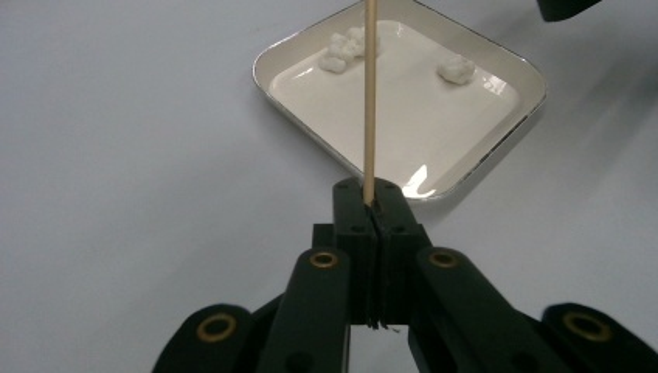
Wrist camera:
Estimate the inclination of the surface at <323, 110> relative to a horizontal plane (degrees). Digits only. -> 1
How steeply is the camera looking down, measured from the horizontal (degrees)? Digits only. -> 57
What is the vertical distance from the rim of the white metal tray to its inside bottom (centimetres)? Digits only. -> 1.6
